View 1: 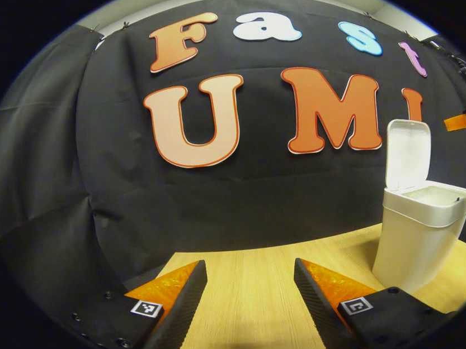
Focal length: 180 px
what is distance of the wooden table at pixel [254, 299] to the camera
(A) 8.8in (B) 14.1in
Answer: (B)
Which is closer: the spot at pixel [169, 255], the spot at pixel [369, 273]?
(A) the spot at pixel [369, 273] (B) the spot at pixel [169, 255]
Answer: (A)
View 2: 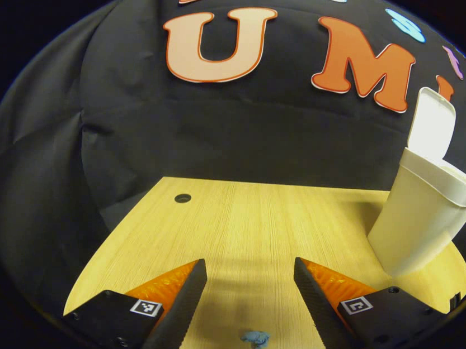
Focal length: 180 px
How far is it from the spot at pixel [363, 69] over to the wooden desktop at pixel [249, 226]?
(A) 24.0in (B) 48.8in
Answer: (A)
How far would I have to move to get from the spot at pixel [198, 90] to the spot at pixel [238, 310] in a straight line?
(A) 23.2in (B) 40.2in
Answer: (A)
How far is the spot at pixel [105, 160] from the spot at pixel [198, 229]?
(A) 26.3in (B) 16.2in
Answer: (B)
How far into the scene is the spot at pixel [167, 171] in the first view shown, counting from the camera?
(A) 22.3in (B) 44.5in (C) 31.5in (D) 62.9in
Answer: (A)
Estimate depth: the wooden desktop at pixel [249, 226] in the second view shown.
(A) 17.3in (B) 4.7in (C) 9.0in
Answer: (A)
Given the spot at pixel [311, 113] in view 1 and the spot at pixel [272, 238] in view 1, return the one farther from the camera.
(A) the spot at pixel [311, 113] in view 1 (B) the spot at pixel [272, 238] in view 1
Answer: (B)
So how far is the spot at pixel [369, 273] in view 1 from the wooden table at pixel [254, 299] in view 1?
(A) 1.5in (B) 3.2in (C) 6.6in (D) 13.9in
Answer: (D)
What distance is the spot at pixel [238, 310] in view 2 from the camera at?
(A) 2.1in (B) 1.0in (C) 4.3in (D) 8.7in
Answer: (D)
